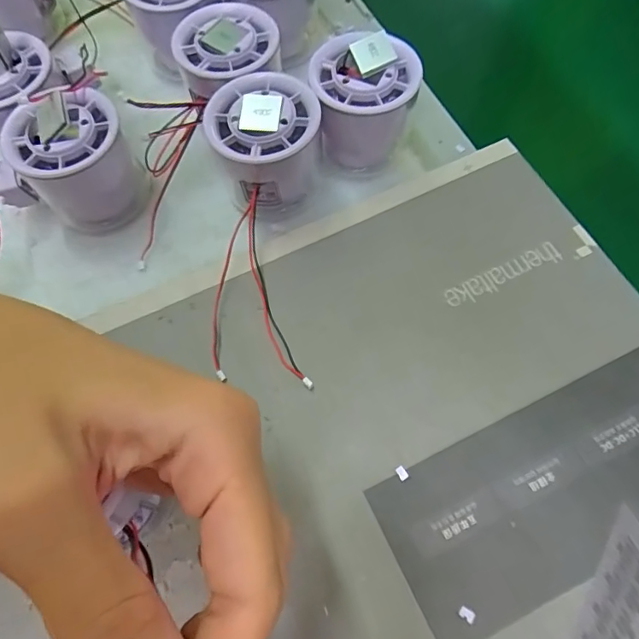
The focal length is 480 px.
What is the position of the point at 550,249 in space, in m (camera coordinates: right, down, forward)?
(0.123, -0.037, 0.254)

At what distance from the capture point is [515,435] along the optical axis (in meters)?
0.22

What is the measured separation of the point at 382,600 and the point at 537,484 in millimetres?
84

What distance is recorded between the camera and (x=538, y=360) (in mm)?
233

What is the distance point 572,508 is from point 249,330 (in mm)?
169

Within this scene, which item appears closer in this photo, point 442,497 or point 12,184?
point 442,497

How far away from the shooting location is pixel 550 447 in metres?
0.22

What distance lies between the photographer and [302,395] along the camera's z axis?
232mm

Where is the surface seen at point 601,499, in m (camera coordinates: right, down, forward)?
(0.122, 0.078, 0.207)

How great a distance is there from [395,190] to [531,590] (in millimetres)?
206

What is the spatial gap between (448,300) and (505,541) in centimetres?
11.4

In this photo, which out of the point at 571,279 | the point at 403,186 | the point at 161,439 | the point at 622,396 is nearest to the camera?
the point at 161,439

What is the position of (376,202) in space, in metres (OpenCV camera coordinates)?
(0.032, -0.066, 0.271)

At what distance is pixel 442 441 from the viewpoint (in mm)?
223

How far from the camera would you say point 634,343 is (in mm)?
232

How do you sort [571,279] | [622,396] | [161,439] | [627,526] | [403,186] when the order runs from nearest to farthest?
[161,439], [627,526], [622,396], [571,279], [403,186]

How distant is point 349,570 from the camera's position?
20.4cm

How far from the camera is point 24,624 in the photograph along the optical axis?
0.648 ft

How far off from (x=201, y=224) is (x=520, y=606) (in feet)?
0.79

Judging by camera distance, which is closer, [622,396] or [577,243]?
[622,396]

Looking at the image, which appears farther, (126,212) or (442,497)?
(126,212)

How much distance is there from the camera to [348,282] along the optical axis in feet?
0.83

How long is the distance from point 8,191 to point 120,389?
0.686 ft
